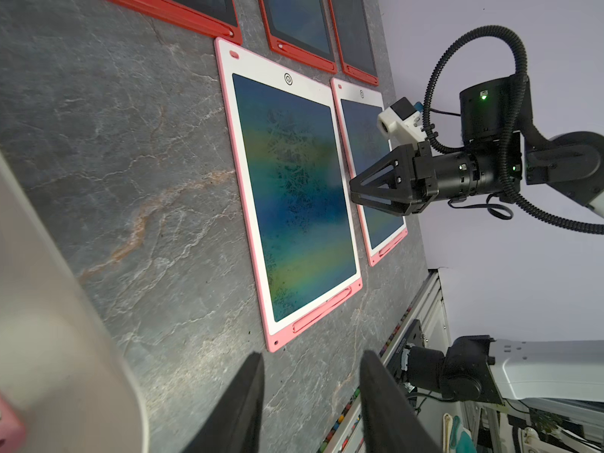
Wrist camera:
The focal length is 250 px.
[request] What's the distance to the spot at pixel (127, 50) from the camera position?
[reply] 18.2cm
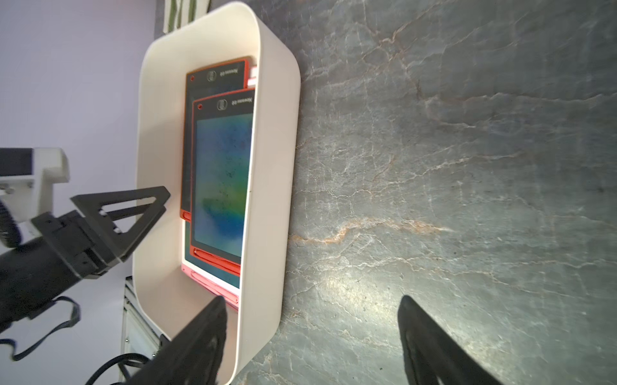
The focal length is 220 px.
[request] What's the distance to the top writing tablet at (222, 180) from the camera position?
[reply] 29.8cm
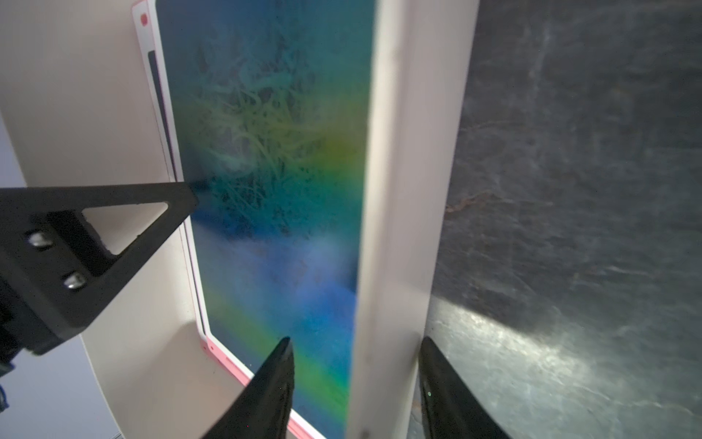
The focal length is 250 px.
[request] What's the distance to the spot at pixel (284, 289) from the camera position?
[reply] 12.6cm
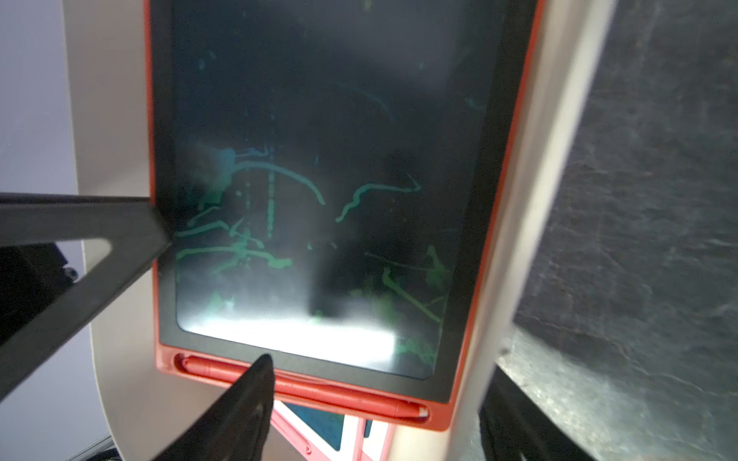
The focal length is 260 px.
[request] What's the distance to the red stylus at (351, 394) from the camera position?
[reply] 10.2cm
